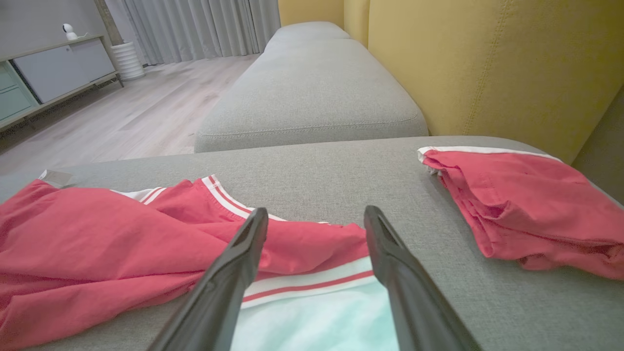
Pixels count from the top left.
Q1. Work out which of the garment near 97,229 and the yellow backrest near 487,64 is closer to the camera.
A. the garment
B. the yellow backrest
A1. A. the garment

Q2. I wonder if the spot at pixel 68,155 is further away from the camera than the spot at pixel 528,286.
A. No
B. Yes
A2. B. Yes

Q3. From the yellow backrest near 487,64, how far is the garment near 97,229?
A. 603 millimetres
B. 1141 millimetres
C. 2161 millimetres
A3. A. 603 millimetres

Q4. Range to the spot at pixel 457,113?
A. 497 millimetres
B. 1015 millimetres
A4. A. 497 millimetres

